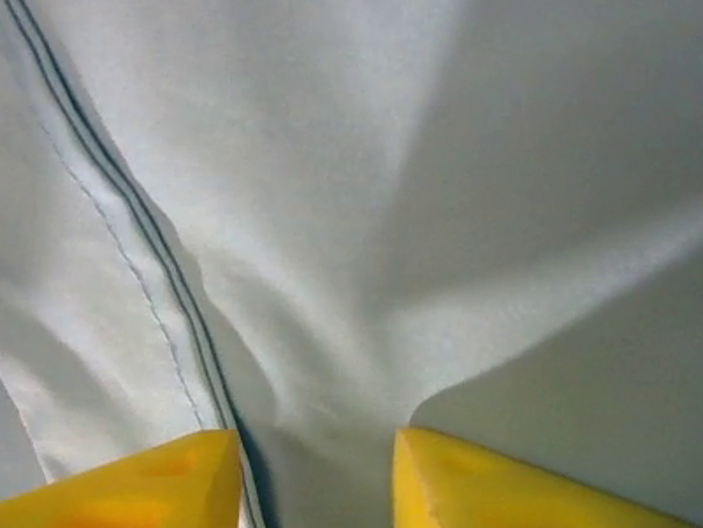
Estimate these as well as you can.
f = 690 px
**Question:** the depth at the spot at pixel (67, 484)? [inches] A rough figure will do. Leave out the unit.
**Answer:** 3

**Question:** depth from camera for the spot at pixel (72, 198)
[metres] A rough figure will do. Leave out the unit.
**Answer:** 0.10

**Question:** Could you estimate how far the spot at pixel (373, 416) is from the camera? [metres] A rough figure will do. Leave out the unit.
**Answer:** 0.09

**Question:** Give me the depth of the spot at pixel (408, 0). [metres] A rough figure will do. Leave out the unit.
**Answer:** 0.06

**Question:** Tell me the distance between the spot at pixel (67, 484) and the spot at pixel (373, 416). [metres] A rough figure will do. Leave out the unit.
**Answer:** 0.04

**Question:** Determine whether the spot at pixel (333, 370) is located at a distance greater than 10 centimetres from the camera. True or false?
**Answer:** False

